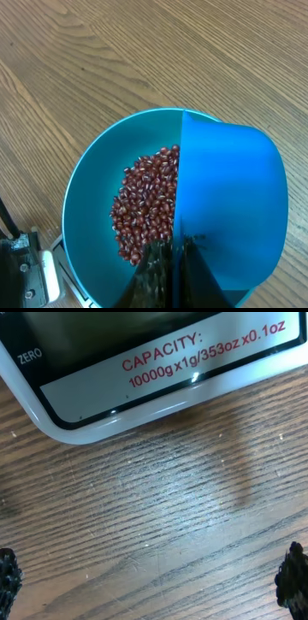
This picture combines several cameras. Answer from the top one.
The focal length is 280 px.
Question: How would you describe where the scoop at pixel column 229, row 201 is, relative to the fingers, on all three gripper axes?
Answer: 1.8 centimeters to the right, 1.4 centimeters up, 1.2 centimeters forward

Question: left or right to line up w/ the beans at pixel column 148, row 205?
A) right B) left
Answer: B

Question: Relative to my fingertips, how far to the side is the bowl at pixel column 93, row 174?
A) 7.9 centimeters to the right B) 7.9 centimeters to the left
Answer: B

